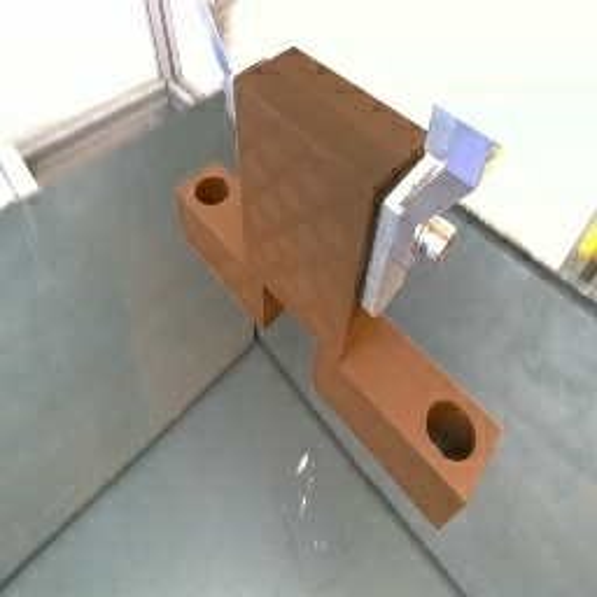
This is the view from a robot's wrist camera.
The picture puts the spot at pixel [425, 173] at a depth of 10.4 cm.
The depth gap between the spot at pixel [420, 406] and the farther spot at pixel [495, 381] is 15.6 cm.
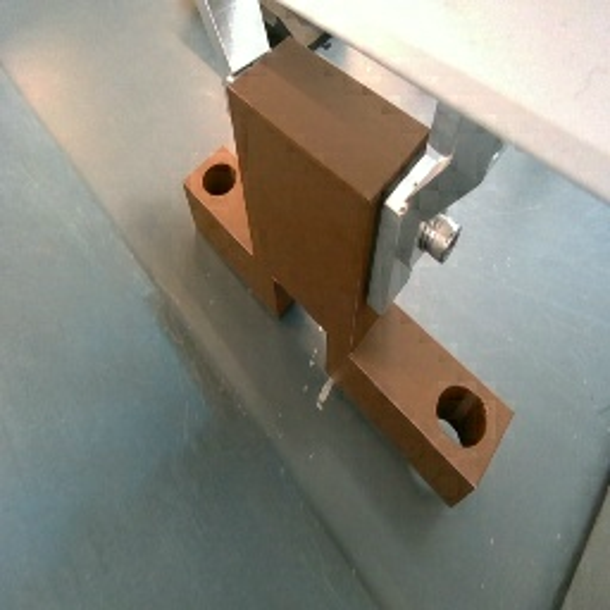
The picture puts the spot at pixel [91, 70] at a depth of 28.9 cm.
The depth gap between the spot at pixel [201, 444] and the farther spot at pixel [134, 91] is 12.9 cm.
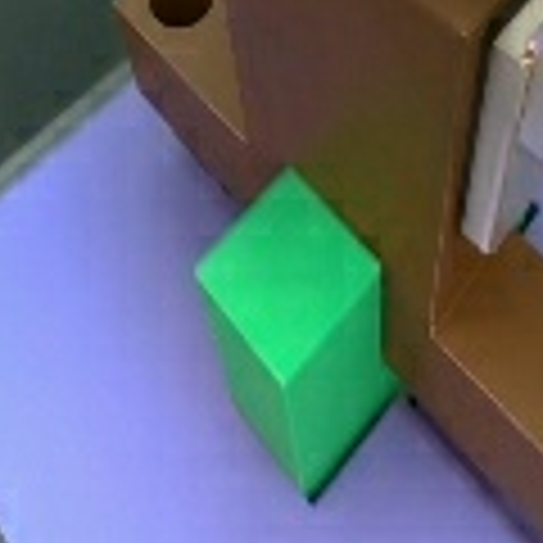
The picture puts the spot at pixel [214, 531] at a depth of 18.9 cm.
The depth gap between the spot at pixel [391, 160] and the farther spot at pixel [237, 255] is 3.2 cm.
